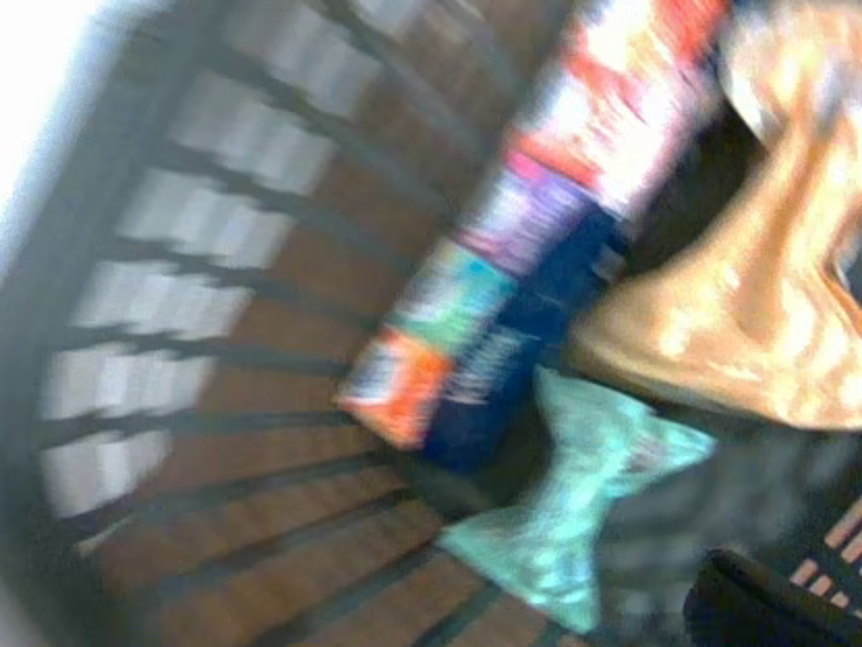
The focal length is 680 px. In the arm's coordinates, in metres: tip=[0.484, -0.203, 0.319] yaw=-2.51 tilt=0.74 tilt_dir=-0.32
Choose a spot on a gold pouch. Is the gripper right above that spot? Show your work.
Gold pouch: pixel (776, 310)
Where the gripper would land: (627, 483)
Offset right in the picture ≈ 0.069 m
Offset up in the picture ≈ 0.079 m
Picture right, in the arm's axes = (cos(yaw), sin(yaw)) = (cos(-2.51), sin(-2.51)) = (-0.807, -0.590)
Picture up, in the arm's axes = (-sin(yaw), cos(yaw)) = (0.590, -0.807)
Move = offset right * picture right + offset up * picture up = 0.069 * (-0.807, -0.590) + 0.079 * (0.590, -0.807) = (-0.009, -0.104) m
Goal = tip + move = (0.484, -0.203) + (-0.009, -0.104) = (0.475, -0.307) m
Distance to move = sqrt((-0.009)^2 + (-0.104)^2) = 0.104 m
Lined up (within 0.02 m)? 0.104 >= 0.02, so no
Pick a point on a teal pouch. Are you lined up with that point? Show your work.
Teal pouch: pixel (579, 496)
Where the gripper would land: (627, 483)
Offset right in the picture ≈ -0.023 m
Offset up in the picture ≈ -0.007 m
Picture right, in the arm's axes = (cos(yaw), sin(yaw)) = (cos(-2.51), sin(-2.51)) = (-0.807, -0.590)
Picture up, in the arm's axes = (-sin(yaw), cos(yaw)) = (0.590, -0.807)
Move = offset right * picture right + offset up * picture up = -0.023 * (-0.807, -0.590) + (-0.007) * (0.590, -0.807) = (0.014, 0.019) m
Goal = tip + move = (0.484, -0.203) + (0.014, 0.019) = (0.498, -0.184) m
Distance to move = sqrt(0.014^2 + 0.019^2) = 0.024 m
Lined up (within 0.02 m)? 0.024 >= 0.02, so no
